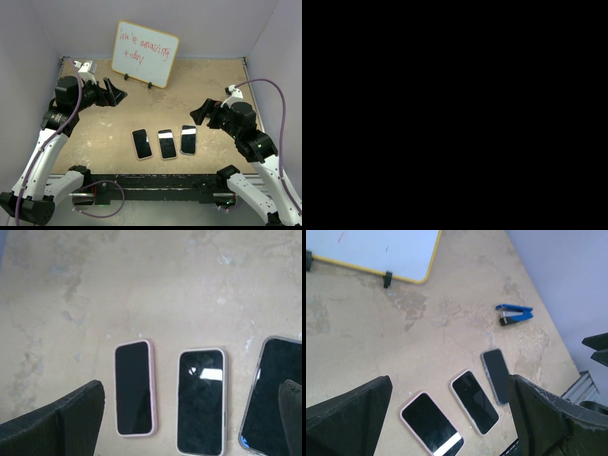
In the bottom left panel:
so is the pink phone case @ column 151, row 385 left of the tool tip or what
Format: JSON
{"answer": true}
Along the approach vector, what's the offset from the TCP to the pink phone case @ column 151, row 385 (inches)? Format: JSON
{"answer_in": 6.6}
